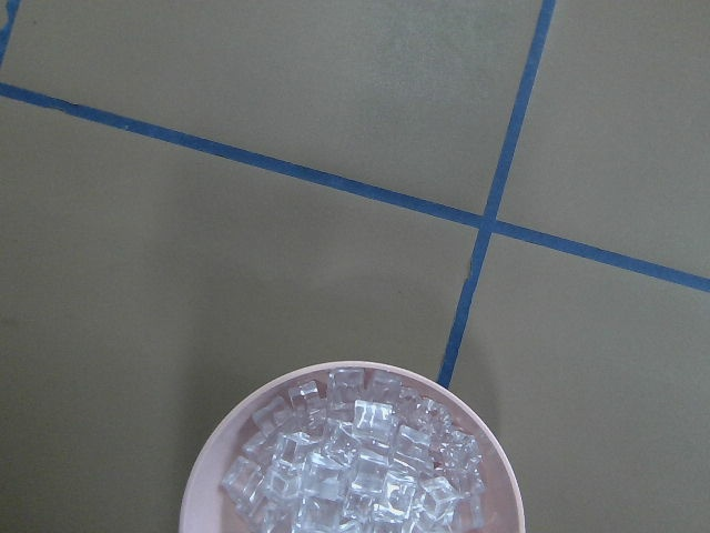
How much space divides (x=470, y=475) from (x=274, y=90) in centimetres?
31.5

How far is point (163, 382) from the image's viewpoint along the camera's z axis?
15.64 inches

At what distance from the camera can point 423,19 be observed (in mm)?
400

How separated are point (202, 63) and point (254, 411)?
26.6 centimetres

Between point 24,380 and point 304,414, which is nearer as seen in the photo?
point 304,414

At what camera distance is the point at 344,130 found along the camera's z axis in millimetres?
399

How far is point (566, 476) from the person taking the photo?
39.8cm

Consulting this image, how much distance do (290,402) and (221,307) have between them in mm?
97

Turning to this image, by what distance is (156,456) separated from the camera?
0.396 meters

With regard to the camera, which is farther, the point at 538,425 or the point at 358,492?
the point at 538,425

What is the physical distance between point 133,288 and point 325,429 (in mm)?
185

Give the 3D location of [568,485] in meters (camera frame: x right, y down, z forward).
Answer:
(0.165, 0.172, 0.398)

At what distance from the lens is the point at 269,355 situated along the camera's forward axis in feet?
1.305

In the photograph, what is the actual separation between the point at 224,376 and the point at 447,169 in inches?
9.31

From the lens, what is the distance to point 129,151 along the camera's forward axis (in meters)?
0.399

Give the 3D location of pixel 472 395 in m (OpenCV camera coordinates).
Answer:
(0.090, 0.102, 0.399)

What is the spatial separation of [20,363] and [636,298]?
48.1 cm

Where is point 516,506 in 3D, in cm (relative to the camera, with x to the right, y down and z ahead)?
(9.4, 14.2, 30.0)

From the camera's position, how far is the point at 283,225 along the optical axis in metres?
0.399

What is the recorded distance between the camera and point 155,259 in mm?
398

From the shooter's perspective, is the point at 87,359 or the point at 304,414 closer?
the point at 304,414
